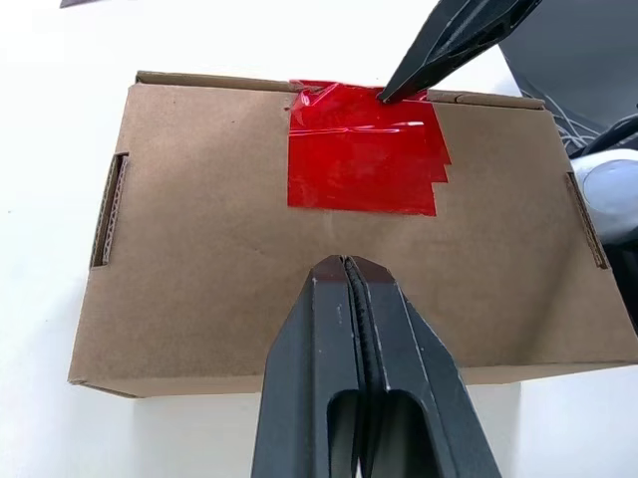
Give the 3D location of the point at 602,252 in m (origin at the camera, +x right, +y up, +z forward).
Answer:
(0.092, -0.004, 0.125)

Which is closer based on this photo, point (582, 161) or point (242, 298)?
point (242, 298)

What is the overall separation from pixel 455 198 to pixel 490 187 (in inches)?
0.58

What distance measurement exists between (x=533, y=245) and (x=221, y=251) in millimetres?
94

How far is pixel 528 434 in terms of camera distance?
0.447 feet

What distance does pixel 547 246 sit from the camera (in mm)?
122

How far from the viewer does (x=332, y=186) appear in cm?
12.1

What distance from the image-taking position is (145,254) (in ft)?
0.339

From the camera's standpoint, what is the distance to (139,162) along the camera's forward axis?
116 millimetres

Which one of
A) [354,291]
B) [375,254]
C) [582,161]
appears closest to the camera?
[354,291]

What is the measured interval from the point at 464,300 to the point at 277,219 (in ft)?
0.187

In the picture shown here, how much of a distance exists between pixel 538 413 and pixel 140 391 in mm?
134

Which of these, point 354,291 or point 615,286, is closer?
point 354,291

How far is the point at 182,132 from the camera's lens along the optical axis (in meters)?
0.122

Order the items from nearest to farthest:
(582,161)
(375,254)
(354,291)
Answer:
(354,291) → (375,254) → (582,161)

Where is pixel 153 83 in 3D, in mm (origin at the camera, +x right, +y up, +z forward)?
(-55, 53, 131)

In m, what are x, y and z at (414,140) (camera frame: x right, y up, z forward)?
(0.033, 0.034, 0.135)

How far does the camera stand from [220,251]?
0.349ft

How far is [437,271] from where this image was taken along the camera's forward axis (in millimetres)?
112

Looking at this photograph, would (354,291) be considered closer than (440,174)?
Yes

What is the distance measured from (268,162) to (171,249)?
0.039 meters

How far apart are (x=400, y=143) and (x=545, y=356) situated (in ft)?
0.256

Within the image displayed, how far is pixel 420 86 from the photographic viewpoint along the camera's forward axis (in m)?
0.139
